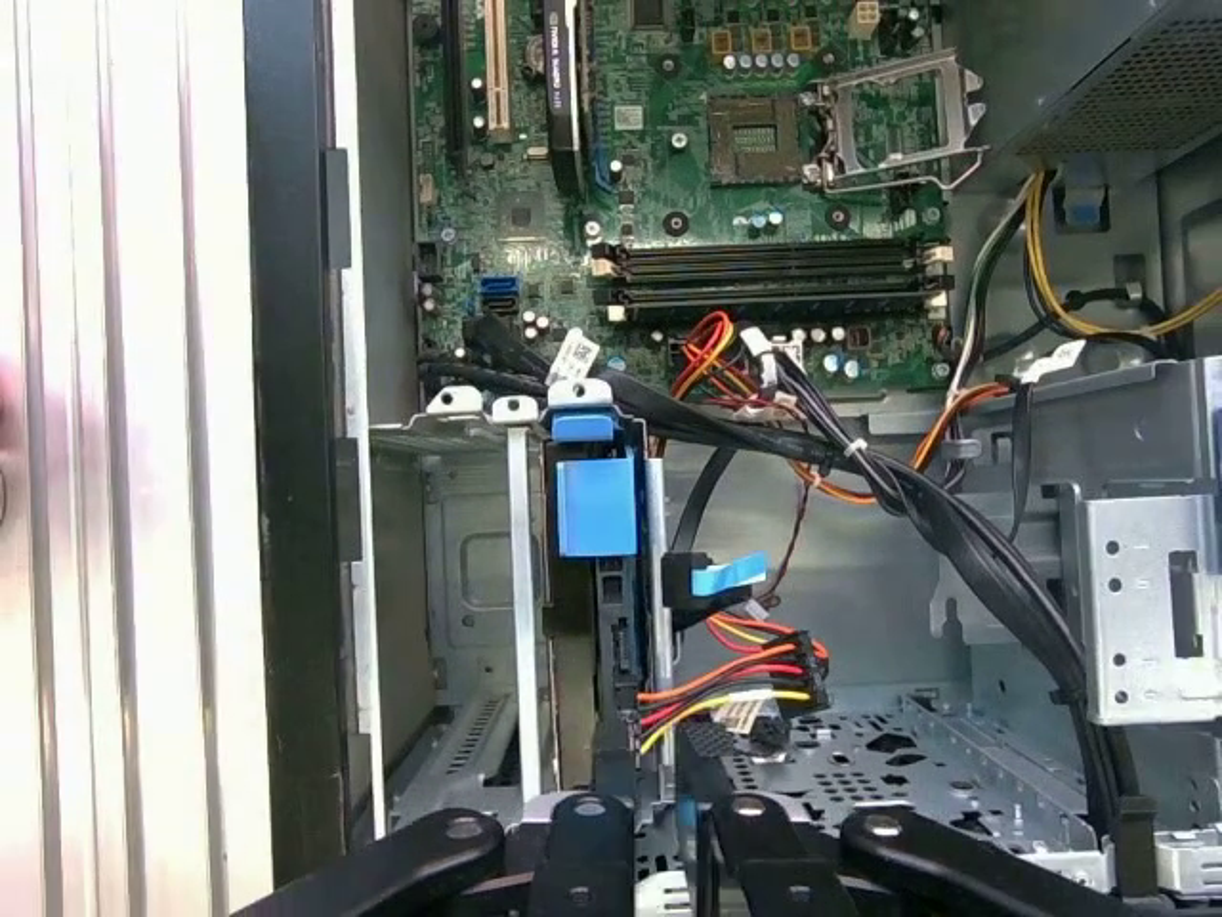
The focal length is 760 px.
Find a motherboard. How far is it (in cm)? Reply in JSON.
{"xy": [617, 186], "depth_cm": 34.8}
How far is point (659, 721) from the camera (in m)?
0.205
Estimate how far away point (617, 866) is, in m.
0.096
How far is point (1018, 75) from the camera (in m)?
0.295
